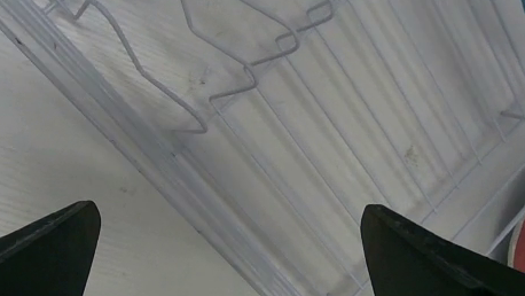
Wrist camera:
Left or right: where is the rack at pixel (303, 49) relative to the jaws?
right
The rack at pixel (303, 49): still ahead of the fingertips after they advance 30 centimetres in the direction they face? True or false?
false
